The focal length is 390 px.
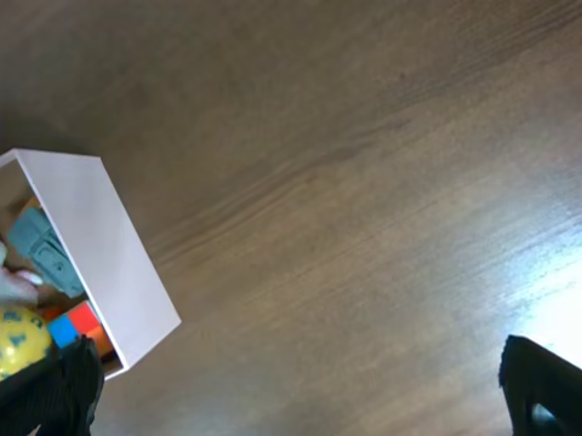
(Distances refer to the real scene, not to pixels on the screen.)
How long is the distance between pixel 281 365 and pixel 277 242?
4.77 inches

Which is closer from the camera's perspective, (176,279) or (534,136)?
(534,136)

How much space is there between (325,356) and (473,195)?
0.668ft

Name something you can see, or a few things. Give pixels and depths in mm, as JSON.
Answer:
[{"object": "box", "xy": [114, 253], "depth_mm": 342}]

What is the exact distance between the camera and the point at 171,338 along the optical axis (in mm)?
397

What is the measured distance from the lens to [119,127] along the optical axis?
384 mm

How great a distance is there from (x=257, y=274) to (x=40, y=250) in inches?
7.34

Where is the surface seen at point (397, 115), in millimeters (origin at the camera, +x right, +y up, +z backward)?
(95, 92, -353)

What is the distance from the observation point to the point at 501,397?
364 mm

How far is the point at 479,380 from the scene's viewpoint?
14.35 inches

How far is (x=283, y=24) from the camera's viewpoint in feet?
1.174

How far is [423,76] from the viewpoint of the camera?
0.348m

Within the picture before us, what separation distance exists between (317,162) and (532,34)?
0.215m

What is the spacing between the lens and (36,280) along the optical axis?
40.1cm

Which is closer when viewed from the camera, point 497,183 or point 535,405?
point 535,405

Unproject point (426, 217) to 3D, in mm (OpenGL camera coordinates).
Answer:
(123, 1, -358)

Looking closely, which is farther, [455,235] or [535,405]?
[455,235]

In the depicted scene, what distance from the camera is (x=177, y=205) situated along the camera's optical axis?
384 mm
